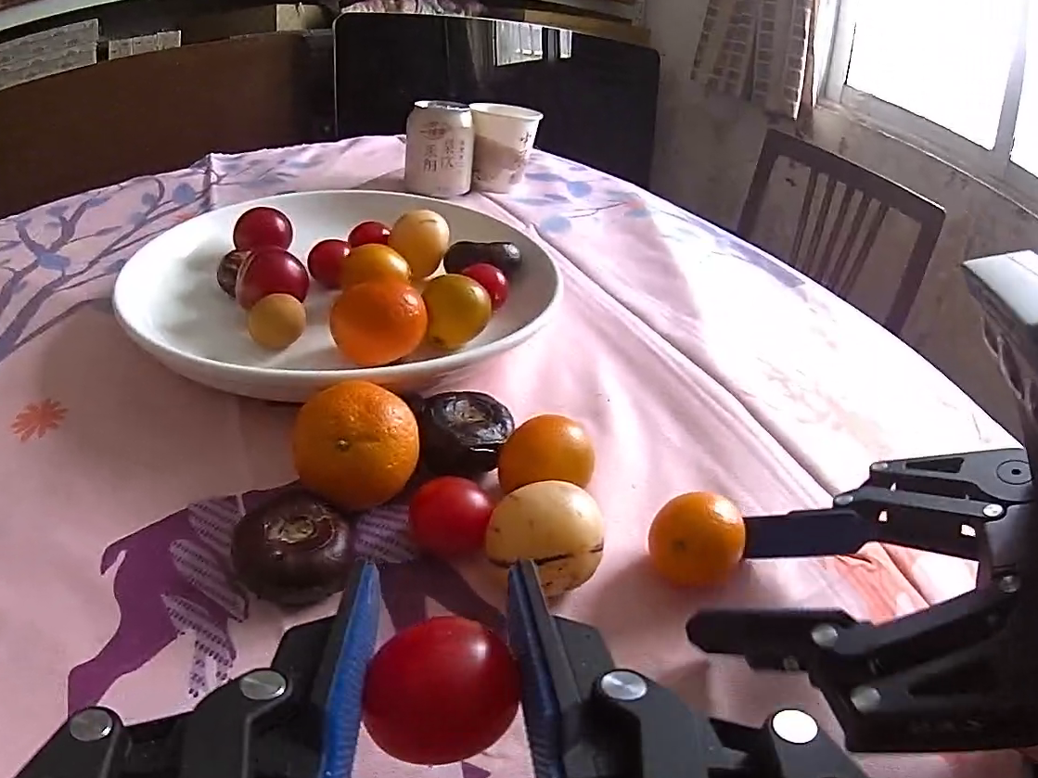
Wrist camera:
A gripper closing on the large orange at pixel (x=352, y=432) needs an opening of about 1.8 in.
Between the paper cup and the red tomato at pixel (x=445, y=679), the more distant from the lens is the paper cup.
